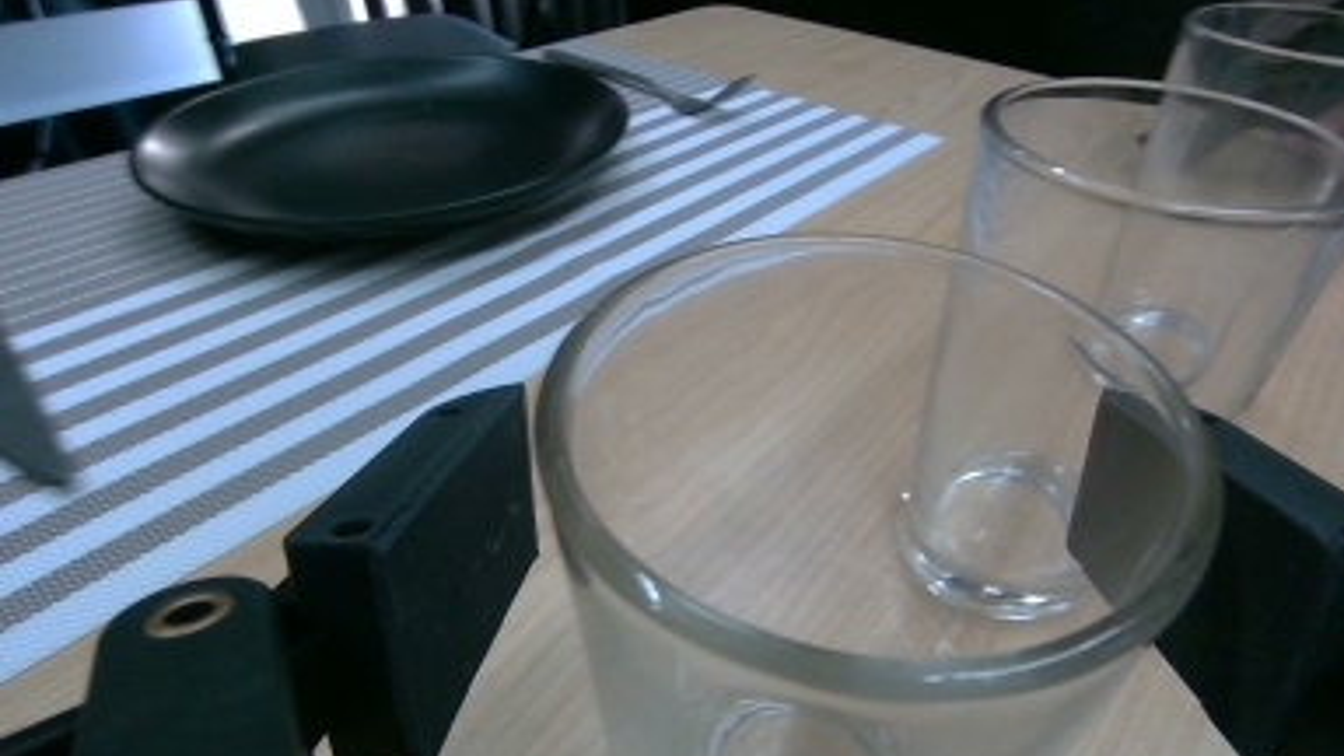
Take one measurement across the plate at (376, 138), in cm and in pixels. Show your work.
Actual size ≈ 20.2 cm
Edges: (130, 159), (619, 134)
Apparent size = √((619 - 130)² + (159 - 134)²) = 490 px
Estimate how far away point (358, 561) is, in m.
0.064
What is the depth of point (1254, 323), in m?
0.119
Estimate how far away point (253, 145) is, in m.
0.360
